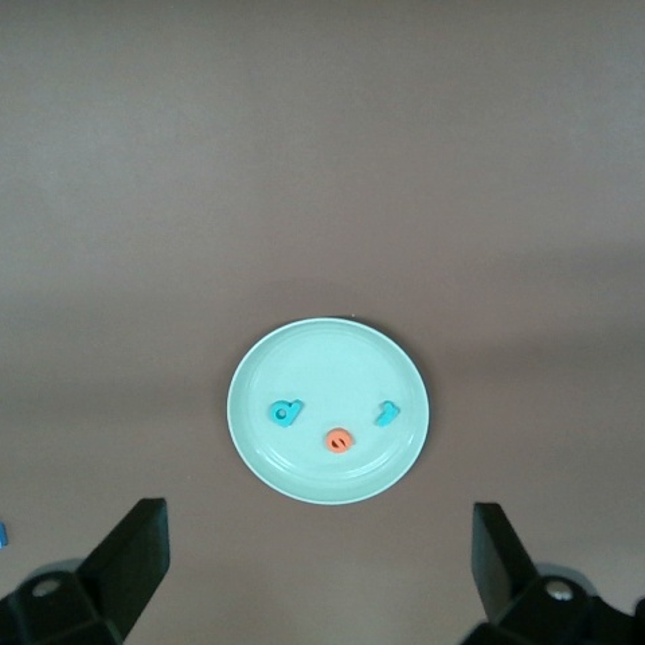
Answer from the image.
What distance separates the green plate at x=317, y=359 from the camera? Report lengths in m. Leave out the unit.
0.51
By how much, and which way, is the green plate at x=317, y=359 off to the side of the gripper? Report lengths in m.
left: 0.03
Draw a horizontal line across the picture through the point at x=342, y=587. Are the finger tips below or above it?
above
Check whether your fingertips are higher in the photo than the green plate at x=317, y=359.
no
